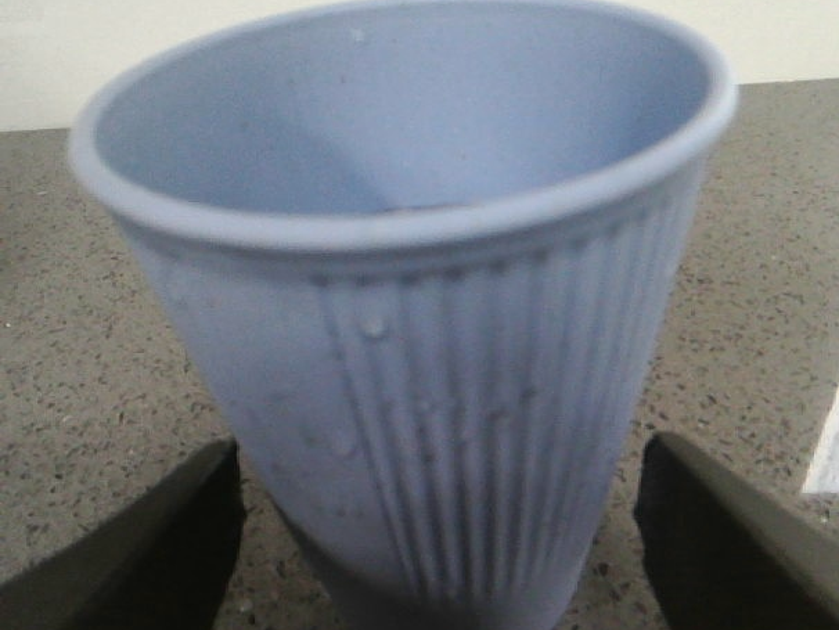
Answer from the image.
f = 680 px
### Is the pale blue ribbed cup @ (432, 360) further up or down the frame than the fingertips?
Up

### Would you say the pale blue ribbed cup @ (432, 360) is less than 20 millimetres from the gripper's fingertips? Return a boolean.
False

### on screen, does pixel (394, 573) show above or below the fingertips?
Below

